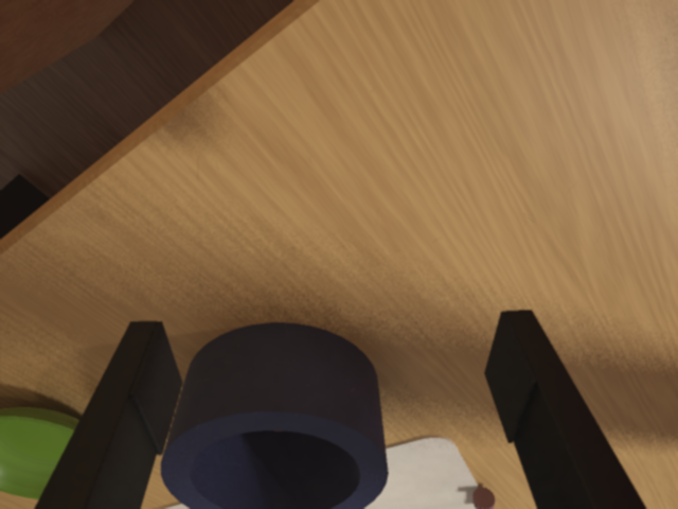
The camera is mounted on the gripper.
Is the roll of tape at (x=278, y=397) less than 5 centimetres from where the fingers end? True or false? False
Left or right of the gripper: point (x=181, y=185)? Left
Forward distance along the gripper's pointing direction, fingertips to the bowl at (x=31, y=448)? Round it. 8 centimetres
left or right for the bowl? Left
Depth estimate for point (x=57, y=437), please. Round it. 26 centimetres
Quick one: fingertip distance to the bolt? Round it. 26 centimetres
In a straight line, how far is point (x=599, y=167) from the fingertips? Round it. 13 centimetres
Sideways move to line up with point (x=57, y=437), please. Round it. Left by 15 centimetres
